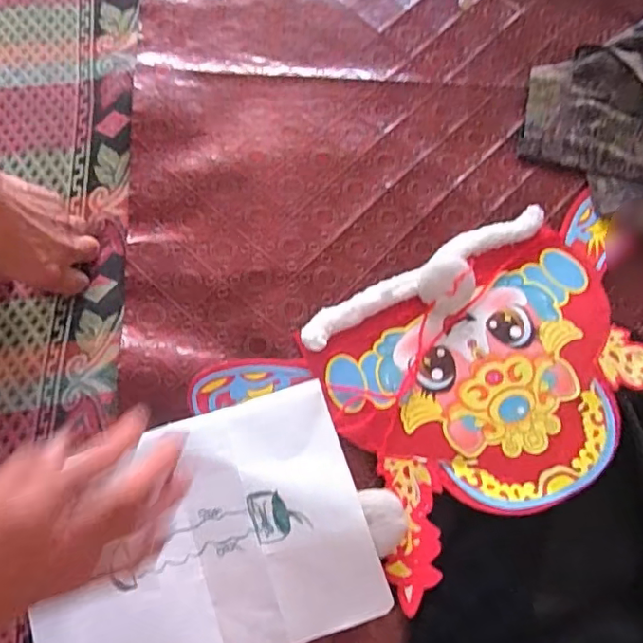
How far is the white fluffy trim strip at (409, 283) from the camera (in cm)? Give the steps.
Endpoints: (306, 349), (543, 219)
Physical size ~ 23.1 cm
Size in pixels = sqrt((543 - 306)**2 + (349 - 219)**2) = 270 px
Focal length ~ 550 px
Distance = focal length * physical size / size in pixels = 550 * 23.1 / 270 = 47.1 cm
